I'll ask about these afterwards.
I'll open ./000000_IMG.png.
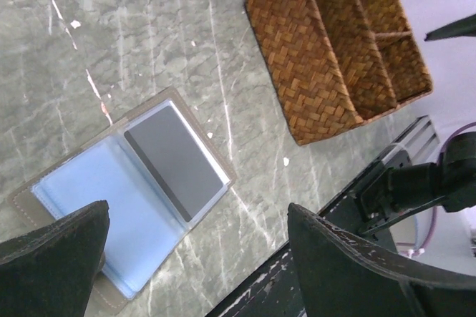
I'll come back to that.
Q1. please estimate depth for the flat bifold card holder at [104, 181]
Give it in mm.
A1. About 214 mm

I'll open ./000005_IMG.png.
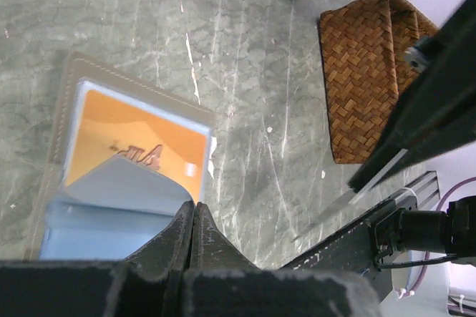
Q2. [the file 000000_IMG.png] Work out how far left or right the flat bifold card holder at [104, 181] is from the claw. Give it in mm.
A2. Left by 67 mm

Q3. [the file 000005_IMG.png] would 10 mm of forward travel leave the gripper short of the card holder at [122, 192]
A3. Yes

